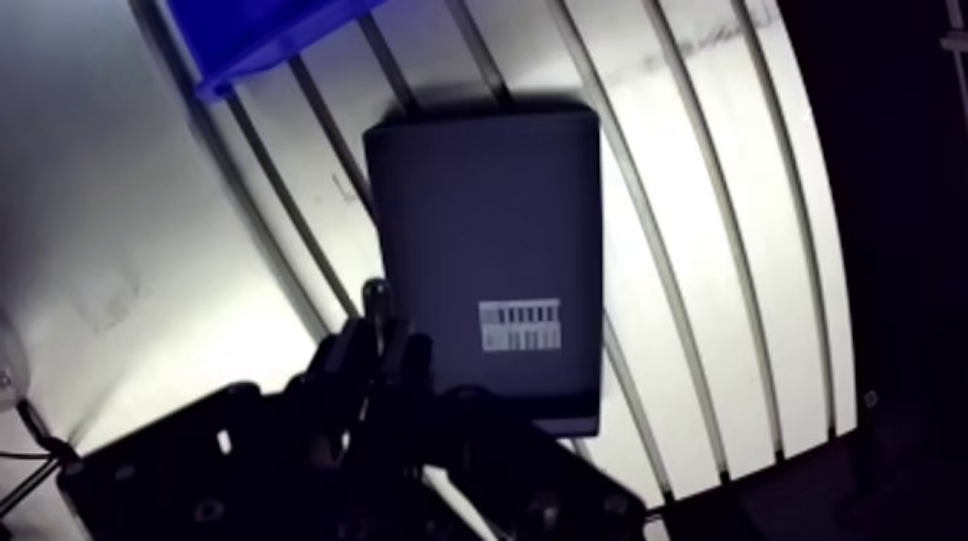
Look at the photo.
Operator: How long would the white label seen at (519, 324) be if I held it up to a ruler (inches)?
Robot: 2.0 in
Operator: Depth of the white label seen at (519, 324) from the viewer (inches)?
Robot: 13.8 in
